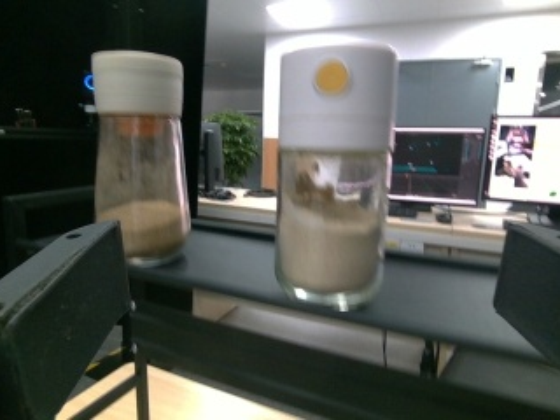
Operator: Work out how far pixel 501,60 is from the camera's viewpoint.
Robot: 3001 mm.
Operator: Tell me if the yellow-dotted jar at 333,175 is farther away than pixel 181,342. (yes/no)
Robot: No.
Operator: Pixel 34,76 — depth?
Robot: 1268 mm.
